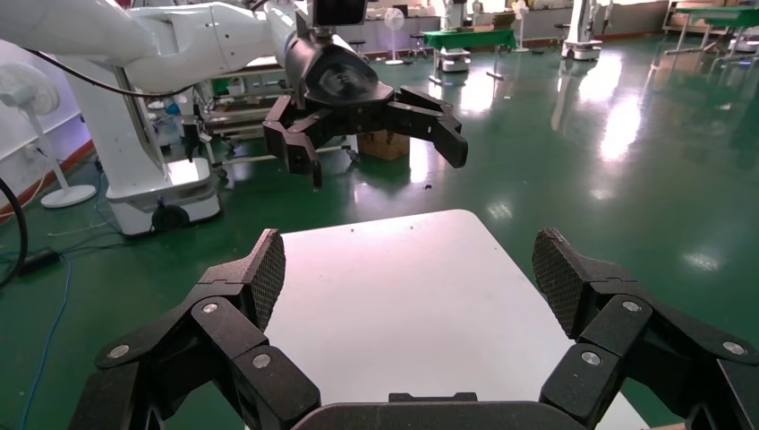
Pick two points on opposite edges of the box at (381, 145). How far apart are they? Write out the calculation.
Physical size ≈ 40.8 cm
Opposite edges: (358, 145), (409, 145)
Apparent size = 409 - 358 = 51 px
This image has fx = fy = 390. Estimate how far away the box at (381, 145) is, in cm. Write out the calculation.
Depth = focal length * physical size / apparent size = 390 * 40.8 / 51 = 312.0 cm
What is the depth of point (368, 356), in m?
0.674
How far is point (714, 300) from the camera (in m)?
1.636
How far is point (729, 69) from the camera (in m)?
4.899
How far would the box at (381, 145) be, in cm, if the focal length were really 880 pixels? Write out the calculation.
Depth = focal length * physical size / apparent size = 880 * 40.8 / 51 = 704.0 cm
